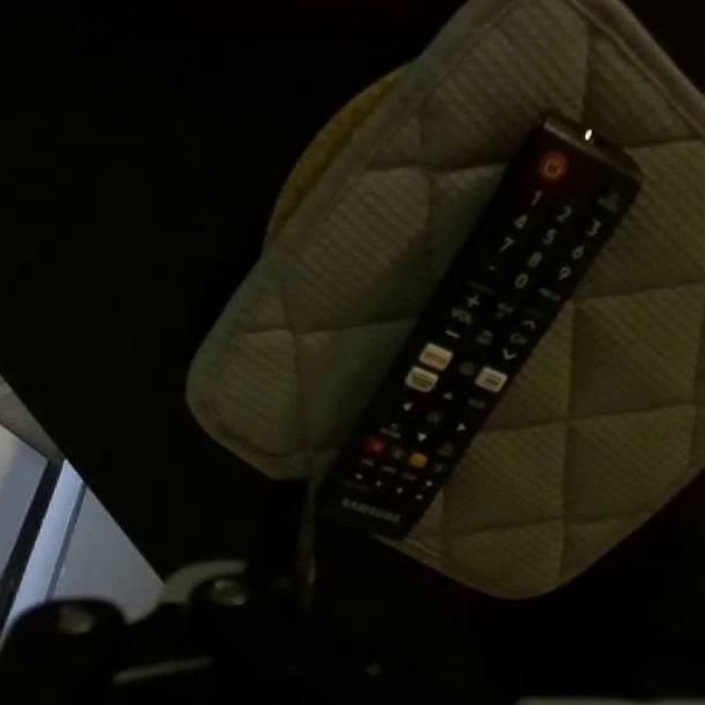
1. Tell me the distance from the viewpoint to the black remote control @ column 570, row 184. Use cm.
27.0
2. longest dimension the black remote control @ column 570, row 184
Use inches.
6.4
